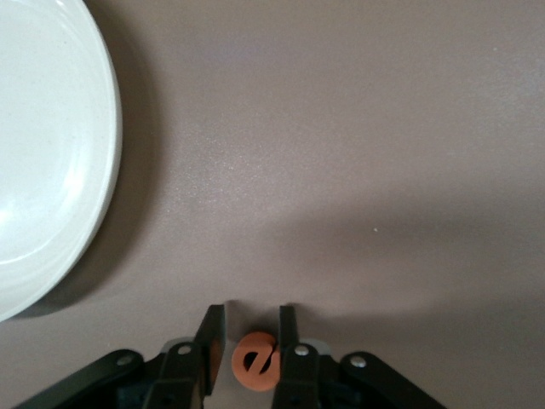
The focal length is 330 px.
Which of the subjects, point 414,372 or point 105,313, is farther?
point 105,313

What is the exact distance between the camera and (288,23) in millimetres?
162

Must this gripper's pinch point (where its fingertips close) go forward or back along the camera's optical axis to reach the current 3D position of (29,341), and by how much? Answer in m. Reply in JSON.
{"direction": "forward", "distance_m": 0.022}

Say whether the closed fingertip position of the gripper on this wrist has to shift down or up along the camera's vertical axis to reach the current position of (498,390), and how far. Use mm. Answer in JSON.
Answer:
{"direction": "down", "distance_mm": 23}

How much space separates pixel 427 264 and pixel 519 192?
0.051 meters

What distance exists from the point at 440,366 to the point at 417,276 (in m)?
0.043

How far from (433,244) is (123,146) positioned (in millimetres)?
164

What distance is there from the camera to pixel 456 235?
5.91 inches

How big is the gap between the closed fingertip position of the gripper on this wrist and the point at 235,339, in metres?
0.012

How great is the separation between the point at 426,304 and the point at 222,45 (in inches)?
6.34

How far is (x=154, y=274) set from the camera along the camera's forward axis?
0.174m

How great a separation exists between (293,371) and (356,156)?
3.88 inches

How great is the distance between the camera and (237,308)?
6.55 inches

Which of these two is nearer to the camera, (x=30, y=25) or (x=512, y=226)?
(x=512, y=226)

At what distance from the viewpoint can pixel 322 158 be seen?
0.160 meters

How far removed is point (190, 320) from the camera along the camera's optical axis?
6.71 inches

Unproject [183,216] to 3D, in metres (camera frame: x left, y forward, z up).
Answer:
(0.047, 0.171, -0.005)

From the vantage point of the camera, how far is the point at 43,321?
0.185 metres

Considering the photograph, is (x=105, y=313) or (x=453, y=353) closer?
(x=453, y=353)

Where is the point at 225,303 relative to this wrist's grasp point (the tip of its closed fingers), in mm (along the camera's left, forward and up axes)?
(14, 4, 10)

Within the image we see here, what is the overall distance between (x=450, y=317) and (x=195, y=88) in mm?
167

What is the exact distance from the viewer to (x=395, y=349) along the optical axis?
0.154 m

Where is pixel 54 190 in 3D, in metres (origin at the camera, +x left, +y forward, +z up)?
(0.118, 0.176, 0.008)

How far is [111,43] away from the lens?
6.98 inches

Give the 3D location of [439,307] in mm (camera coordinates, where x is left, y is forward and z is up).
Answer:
(-76, 151, -47)
